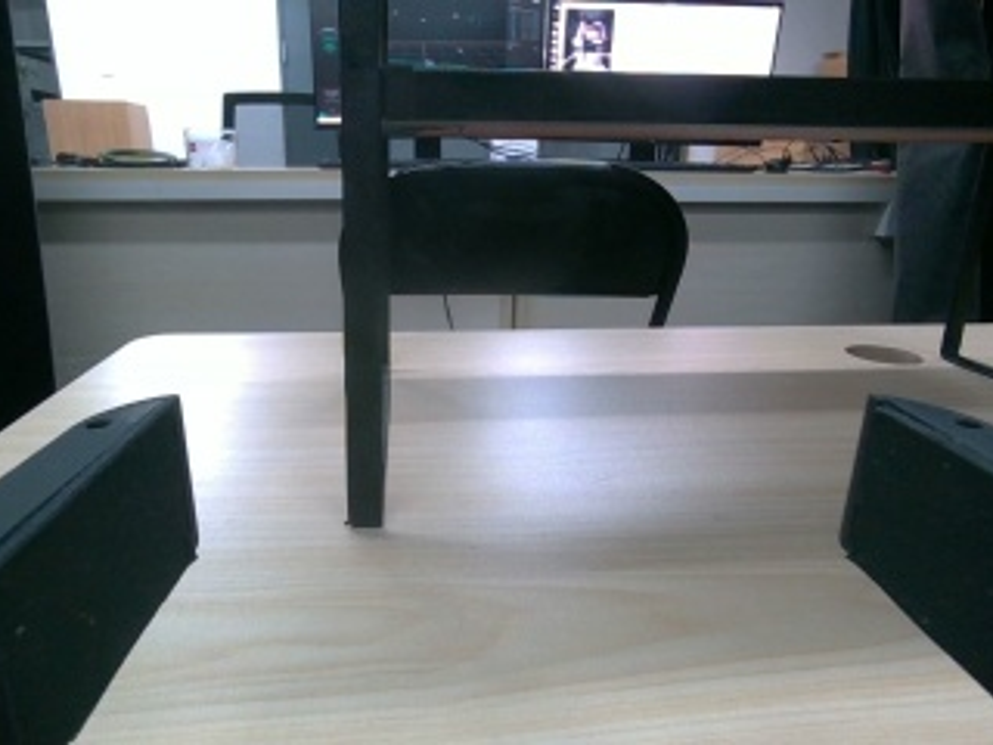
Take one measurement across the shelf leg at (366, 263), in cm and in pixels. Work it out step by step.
True size ≈ 1.8 cm
Edge pixels: (339, 263), (389, 263)
Apparent size = 389 − 339 = 50 px
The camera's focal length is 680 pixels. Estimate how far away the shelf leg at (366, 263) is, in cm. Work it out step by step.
Depth = focal length × true size / apparent size = 680 × 1.8 / 50 = 24.5 cm
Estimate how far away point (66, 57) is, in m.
3.423
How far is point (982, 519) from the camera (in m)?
0.073
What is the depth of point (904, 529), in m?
0.084
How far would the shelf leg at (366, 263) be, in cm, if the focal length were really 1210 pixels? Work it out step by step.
Depth = focal length × true size / apparent size = 1210 × 1.8 / 50 = 43.6 cm
